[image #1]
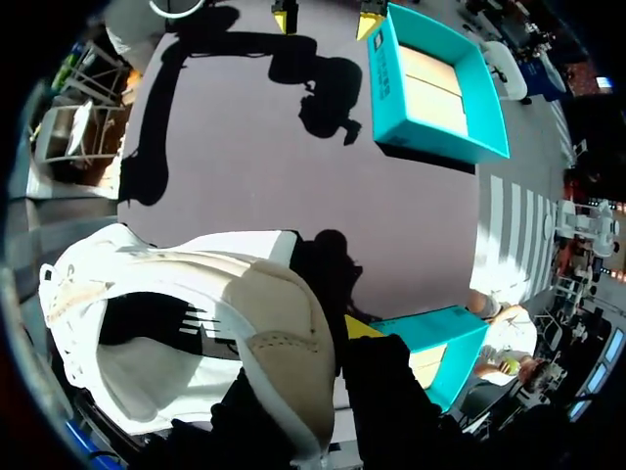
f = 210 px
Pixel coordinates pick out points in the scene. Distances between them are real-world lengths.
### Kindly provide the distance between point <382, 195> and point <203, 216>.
37.5cm.

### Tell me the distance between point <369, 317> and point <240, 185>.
40.7cm.

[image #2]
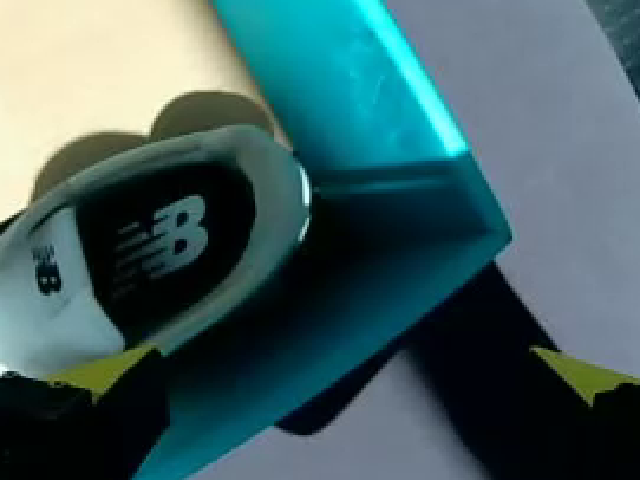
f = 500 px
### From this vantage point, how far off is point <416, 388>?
30.4cm.

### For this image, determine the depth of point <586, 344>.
34.5cm.

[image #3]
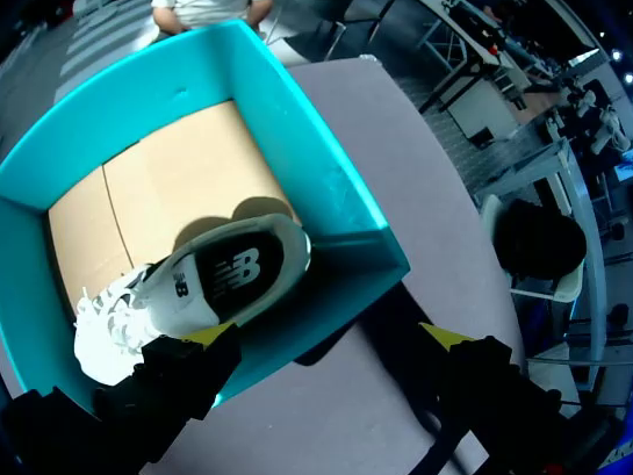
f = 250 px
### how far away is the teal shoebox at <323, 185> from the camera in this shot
20.5cm.

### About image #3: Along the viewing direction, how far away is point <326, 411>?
25.8cm.

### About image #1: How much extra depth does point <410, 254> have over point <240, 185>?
7.9cm.

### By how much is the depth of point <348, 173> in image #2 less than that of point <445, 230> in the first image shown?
21.0cm.

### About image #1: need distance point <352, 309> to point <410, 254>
18.4cm.

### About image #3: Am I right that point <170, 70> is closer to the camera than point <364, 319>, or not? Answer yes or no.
Yes.

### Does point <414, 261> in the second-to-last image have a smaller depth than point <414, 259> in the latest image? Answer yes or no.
Yes.

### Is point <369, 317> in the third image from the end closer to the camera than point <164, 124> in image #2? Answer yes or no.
No.

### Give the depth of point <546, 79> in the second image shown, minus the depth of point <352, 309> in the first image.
-9.5cm.

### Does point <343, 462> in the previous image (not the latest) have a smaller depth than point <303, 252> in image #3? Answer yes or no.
No.

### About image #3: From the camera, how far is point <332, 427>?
25.4cm.

